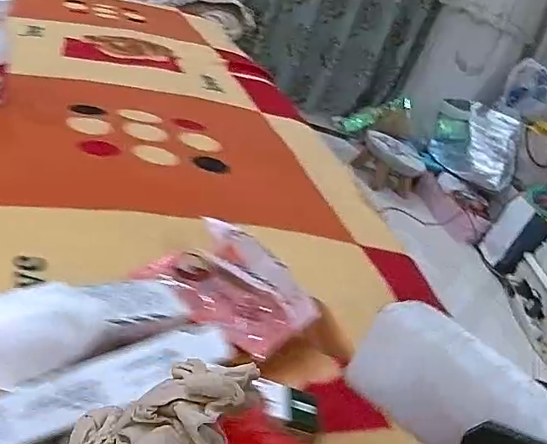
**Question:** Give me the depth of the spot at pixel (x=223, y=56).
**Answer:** roughly 0.81 m

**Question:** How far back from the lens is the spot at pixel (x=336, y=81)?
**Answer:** roughly 2.42 m

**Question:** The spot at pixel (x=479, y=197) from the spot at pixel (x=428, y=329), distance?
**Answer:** roughly 2.13 m

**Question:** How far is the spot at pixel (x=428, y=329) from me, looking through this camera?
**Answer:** roughly 0.14 m

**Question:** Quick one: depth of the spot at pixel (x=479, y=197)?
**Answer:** roughly 2.08 m

